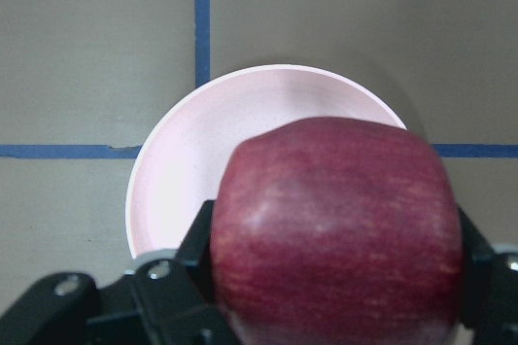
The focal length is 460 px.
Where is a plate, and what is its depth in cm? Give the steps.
Pixel: (181, 162)
Edge pixels: (126, 199), (352, 81)
Size in pixels = √((352 − 126)² + (199 − 81)²) = 255 px
Physical size ≈ 16.0 cm
Depth = focal length × physical size ÷ size in pixels = 460 × 16.0 ÷ 255 = 28.9 cm
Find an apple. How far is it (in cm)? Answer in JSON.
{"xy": [336, 250], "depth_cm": 11.1}
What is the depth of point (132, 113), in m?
0.308
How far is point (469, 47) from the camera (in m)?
0.314
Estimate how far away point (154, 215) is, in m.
0.303
